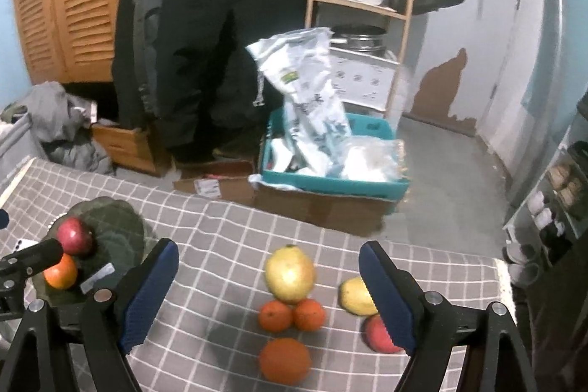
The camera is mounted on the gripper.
Question: What depth does the camera see the large yellow pear at, in mm?
Answer: 310 mm from the camera.

Question: What's the minimum gripper opening that fits around the large yellow pear, in mm?
Answer: It's about 68 mm across.

Question: Is it the smaller yellow fruit or the bigger orange that's closer to the camera?
Answer: Going with the bigger orange.

